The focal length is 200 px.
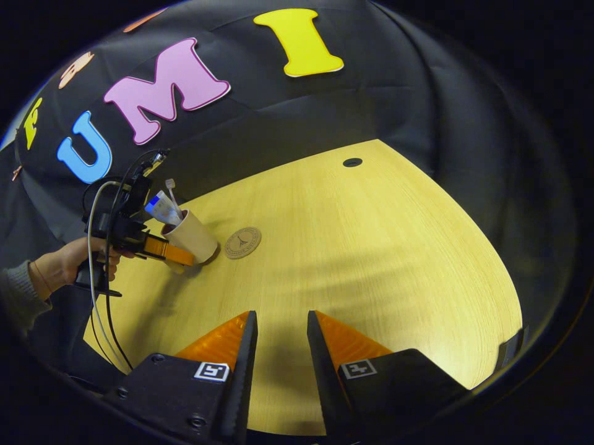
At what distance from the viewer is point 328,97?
459 millimetres

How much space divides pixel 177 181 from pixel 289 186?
1.452ft

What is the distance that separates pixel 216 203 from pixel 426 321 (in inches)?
24.98

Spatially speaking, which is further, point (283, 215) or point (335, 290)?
point (283, 215)

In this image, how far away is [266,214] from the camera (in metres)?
0.45

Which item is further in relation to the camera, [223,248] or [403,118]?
[403,118]

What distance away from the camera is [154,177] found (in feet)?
1.92

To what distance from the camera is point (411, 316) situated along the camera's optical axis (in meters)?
0.17

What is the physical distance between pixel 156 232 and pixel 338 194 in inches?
27.72

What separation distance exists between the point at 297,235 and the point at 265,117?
40.7 centimetres

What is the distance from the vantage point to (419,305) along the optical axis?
17.8cm

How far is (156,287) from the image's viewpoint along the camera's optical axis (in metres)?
0.38

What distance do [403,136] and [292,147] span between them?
37.2cm

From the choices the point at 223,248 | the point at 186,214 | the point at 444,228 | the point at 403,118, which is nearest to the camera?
the point at 444,228

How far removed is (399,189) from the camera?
34.9 cm

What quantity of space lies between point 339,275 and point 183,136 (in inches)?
23.77

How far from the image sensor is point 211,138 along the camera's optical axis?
51.8cm

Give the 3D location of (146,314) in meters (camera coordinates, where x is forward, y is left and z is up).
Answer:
(0.310, 0.341, -0.243)

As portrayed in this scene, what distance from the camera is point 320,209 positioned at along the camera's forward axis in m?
0.39

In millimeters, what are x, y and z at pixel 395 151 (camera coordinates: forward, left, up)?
(467, -273, 220)

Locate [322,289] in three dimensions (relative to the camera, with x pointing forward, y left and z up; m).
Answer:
(0.250, -0.036, -0.101)

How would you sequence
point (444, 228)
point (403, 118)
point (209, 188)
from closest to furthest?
point (444, 228) < point (403, 118) < point (209, 188)

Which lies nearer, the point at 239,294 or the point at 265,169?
the point at 239,294
